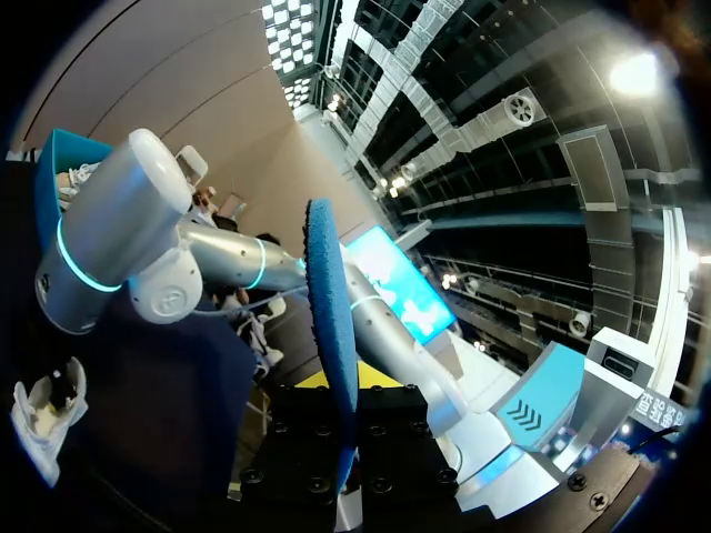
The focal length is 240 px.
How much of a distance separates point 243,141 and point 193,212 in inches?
48.99

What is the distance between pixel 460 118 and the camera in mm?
3621

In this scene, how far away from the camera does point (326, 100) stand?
20.539 feet

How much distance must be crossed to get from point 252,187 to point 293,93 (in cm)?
608.2

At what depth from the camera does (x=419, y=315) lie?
171.0 cm

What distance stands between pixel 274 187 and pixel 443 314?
197.7 cm

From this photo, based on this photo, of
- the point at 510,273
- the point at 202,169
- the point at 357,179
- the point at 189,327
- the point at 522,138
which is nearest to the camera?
the point at 189,327

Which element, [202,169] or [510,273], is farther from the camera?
[510,273]

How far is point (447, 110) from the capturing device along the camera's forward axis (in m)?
3.48

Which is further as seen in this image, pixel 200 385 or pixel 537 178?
pixel 537 178

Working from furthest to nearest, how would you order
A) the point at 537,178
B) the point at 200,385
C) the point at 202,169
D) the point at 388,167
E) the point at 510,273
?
the point at 388,167, the point at 510,273, the point at 537,178, the point at 202,169, the point at 200,385

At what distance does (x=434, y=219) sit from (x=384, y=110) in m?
3.67

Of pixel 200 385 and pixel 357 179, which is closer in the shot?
pixel 200 385

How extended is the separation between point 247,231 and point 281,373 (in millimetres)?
1456

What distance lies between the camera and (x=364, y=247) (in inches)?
77.61

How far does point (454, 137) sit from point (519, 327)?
5.68 meters

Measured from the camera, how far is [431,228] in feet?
22.60

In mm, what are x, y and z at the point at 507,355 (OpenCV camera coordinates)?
(5187, 2824, 6339)

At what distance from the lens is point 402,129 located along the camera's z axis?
5248 mm

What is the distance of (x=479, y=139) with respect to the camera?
327.0 centimetres

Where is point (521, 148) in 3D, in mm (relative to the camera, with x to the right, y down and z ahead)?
(3204, -2362, 3156)

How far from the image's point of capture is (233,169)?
2.13 meters

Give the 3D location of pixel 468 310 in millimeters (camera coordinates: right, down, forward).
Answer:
(3890, 1292, 7228)
